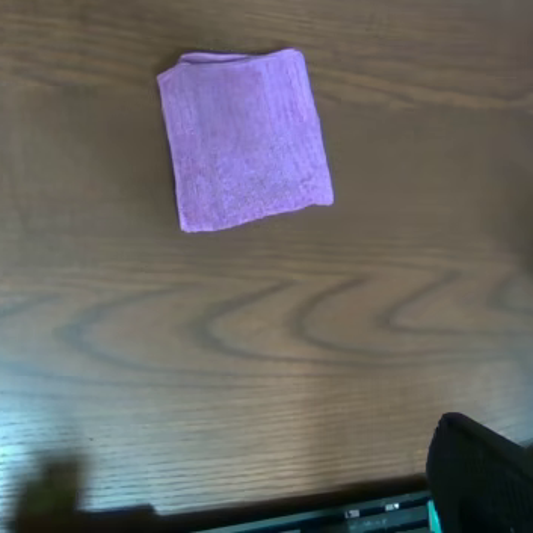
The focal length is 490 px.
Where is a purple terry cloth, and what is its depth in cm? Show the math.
Location: (251, 171)
Endpoints: (231, 55), (258, 218)
Apparent span = sqrt((258 - 231)^2 + (218 - 55)^2) = 165 px
Actual span ≈ 15.5 cm
Depth = focal length * actual span / apparent span = 490 * 15.5 / 165 = 46.0 cm
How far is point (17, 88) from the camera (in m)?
0.427
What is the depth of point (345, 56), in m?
0.508
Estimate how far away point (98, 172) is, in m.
0.438
